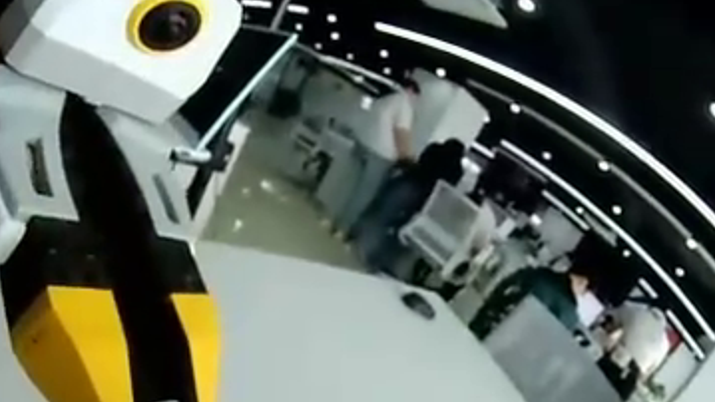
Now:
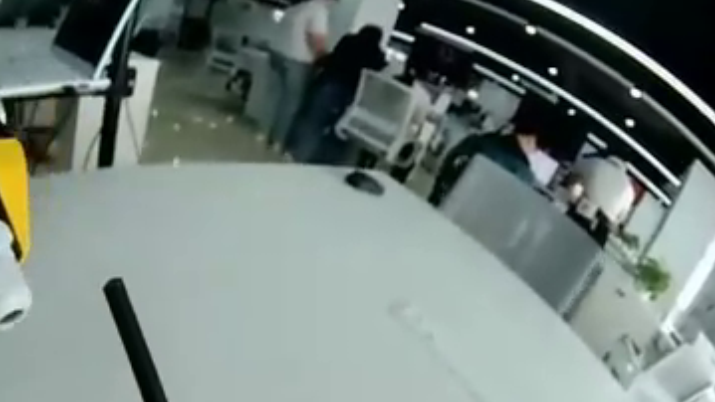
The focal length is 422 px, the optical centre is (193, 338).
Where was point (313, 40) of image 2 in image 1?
[399, 140]
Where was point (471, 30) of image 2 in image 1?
[547, 156]
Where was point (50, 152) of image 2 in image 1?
hidden
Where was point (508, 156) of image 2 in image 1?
[558, 295]
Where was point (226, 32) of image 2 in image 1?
[315, 110]
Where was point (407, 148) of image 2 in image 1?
[463, 266]
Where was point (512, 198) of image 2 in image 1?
[551, 339]
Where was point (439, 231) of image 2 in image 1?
[476, 366]
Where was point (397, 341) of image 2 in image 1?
out of view
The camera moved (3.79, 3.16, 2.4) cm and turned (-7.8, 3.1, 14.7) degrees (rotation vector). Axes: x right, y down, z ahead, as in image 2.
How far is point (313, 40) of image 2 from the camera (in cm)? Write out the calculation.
Match in image 1: (399, 140)
Lens distortion: too large to triangulate
Depth by eye ≈ 266.1 cm
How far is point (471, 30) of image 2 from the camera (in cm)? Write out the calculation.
Match in image 1: (547, 156)
Lens distortion: too large to triangulate
Depth by eye ≈ 331.7 cm
